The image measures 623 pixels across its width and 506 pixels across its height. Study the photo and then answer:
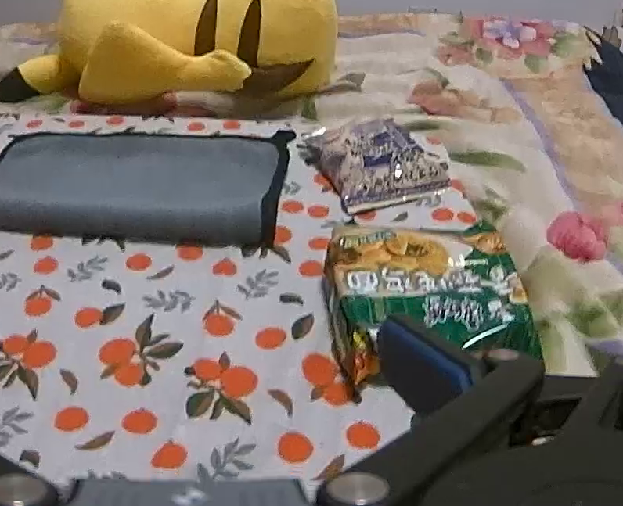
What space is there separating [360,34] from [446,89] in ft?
0.707

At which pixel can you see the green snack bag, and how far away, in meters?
(431, 288), 0.399 meters

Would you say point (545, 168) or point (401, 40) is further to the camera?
point (401, 40)

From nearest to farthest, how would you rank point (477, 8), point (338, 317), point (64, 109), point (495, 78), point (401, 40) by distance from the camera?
point (338, 317) < point (64, 109) < point (495, 78) < point (401, 40) < point (477, 8)

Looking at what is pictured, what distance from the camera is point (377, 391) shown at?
0.373 meters

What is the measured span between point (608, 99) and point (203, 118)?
2.144ft

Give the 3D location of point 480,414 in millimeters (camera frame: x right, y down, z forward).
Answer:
(25, 23, 79)

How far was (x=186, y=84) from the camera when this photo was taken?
68.7cm

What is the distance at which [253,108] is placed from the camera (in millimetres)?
769

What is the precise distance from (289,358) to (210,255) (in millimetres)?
130

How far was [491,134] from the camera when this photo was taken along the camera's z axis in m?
0.712

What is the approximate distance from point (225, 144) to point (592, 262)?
0.402 metres

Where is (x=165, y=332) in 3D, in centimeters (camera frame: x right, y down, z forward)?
(-10.2, 5.8, 40.0)

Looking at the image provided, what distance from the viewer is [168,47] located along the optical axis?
2.153 feet

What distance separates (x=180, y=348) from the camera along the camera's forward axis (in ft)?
1.274

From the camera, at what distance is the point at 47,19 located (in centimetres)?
173.2

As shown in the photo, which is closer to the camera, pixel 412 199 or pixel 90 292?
pixel 90 292

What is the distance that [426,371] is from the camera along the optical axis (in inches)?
4.37
